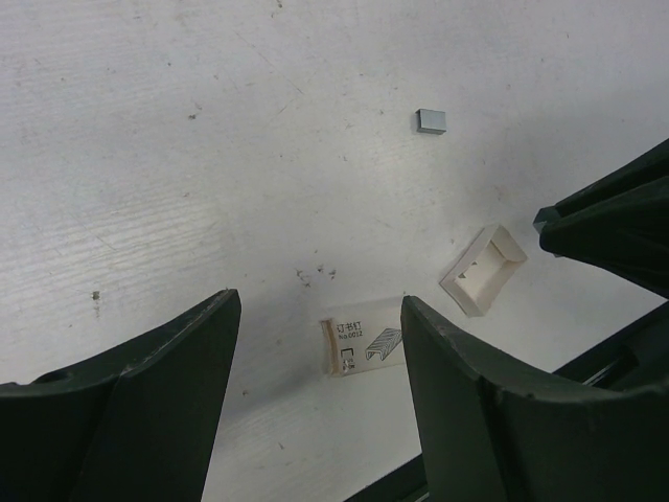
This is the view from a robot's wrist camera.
Input: Must the end effector translate rightward to align with the tiny grey square at (x=431, y=119)? Answer yes or no.
Output: Yes
